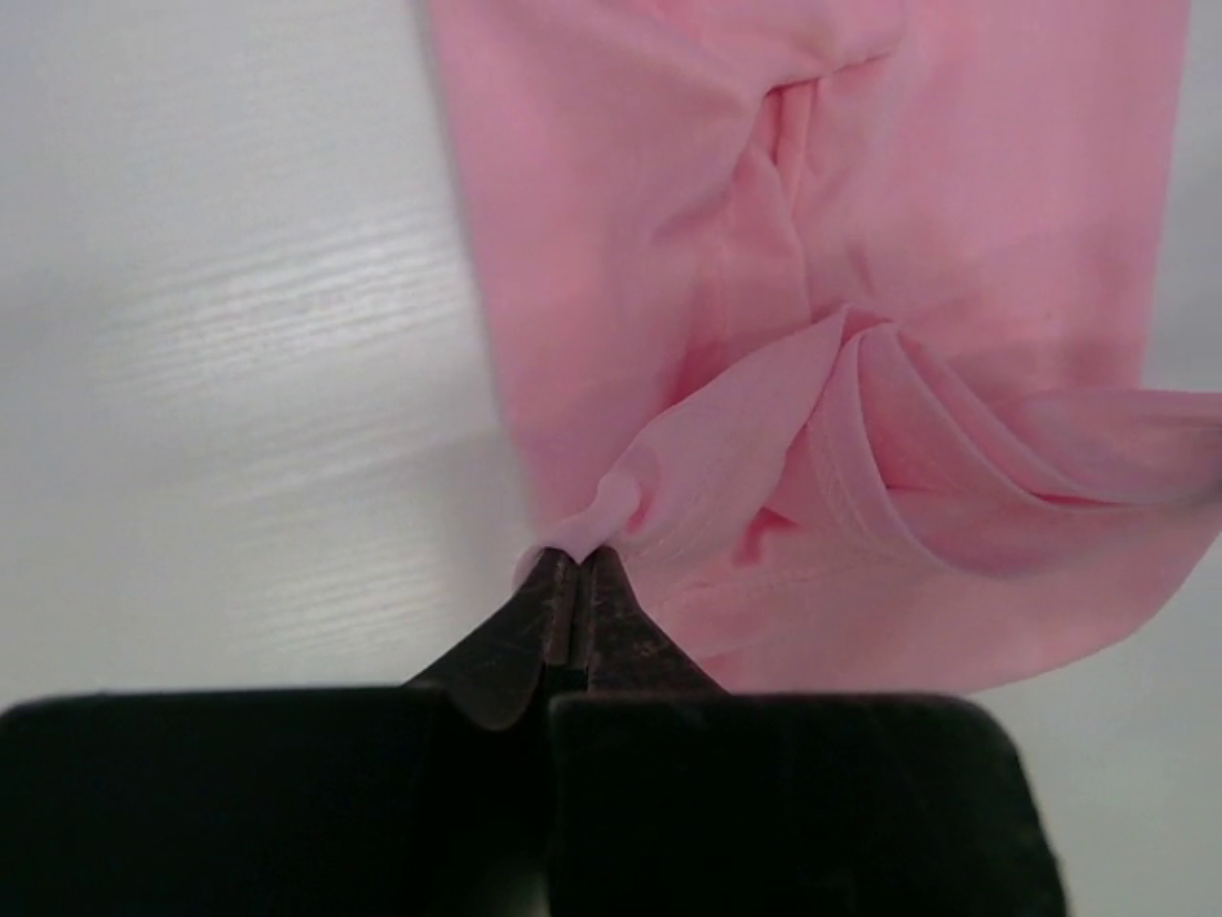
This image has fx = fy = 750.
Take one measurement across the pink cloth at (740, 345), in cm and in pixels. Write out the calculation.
Real span ≈ 21.2 cm
Edge pixels: (495, 345), (1142, 345)
Span in pixels = 1142 - 495 = 647 px
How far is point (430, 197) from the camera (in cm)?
21.3
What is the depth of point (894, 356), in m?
0.198
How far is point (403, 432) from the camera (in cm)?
23.1
